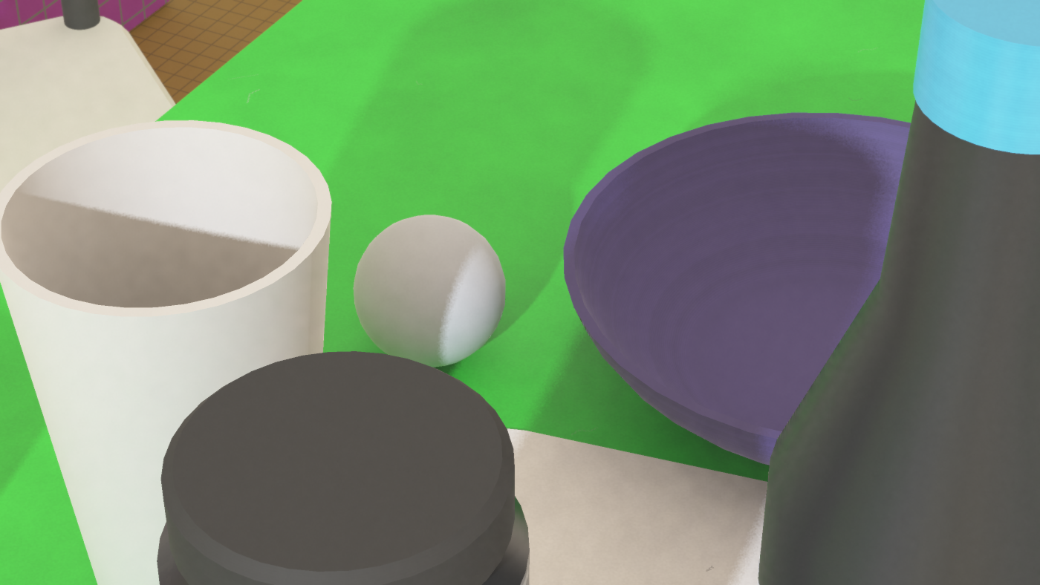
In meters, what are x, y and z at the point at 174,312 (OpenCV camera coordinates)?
(-0.071, 0.004, 0.421)

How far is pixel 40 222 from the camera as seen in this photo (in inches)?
18.38

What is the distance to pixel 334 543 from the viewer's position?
0.314 m

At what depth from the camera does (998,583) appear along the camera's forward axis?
1.034 ft

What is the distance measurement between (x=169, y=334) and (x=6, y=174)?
3.469 ft

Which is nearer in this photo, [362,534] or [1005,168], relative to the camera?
[1005,168]

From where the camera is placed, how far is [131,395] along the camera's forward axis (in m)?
0.436

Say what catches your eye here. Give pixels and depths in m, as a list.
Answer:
- cup (155, 251): 0.492 m

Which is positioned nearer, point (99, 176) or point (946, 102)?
point (946, 102)

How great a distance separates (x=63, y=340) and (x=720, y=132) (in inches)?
9.71

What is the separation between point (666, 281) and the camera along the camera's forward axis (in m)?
0.596

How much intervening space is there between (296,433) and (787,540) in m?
0.082

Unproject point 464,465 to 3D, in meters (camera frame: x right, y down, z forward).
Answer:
(-0.009, 0.028, 0.329)

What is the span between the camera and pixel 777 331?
59.0 centimetres

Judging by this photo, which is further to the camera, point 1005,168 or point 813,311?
point 813,311

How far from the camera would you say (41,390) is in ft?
1.486

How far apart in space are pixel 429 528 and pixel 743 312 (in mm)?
292

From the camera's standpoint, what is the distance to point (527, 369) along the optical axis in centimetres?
58.3
